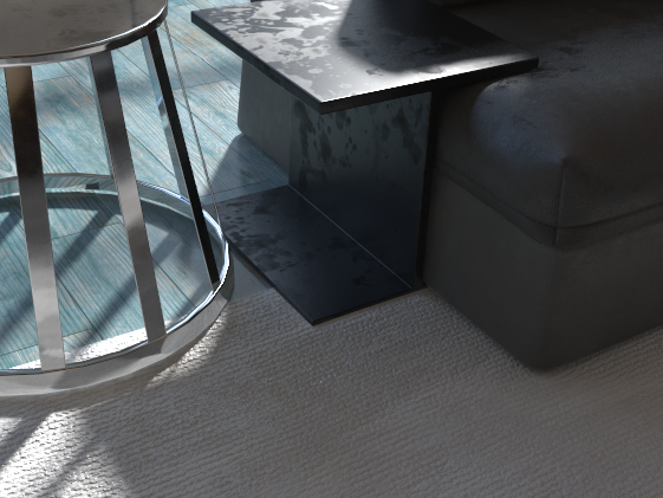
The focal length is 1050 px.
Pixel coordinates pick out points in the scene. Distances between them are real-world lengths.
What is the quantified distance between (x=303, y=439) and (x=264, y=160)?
854 mm

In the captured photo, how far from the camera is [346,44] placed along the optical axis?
5.49 ft

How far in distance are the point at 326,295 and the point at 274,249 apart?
167mm

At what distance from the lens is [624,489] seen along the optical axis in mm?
1384

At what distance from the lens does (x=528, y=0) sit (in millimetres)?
1995

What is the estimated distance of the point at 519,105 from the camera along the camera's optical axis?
1544 mm

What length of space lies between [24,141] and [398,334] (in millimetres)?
639

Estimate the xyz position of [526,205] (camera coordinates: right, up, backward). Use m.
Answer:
(0.28, 0.06, -1.49)

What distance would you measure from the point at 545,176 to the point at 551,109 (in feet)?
0.41

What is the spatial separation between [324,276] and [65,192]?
57 centimetres

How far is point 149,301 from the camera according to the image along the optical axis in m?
1.55

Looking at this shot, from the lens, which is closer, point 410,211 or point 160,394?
point 160,394

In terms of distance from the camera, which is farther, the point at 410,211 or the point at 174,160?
the point at 174,160

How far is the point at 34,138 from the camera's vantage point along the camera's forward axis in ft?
4.58

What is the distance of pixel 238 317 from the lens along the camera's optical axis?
1.69 meters

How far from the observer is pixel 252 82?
215 centimetres

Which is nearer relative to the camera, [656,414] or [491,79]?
[656,414]

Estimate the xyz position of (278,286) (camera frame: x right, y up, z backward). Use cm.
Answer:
(-9, -6, -176)

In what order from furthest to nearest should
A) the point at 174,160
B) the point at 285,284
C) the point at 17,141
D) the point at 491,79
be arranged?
1. the point at 174,160
2. the point at 285,284
3. the point at 491,79
4. the point at 17,141

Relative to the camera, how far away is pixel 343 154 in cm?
185

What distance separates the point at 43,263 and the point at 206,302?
0.29 m

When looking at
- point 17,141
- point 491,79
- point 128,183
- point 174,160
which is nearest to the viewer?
point 17,141

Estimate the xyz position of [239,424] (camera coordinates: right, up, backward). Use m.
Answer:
(-0.13, -0.24, -1.48)
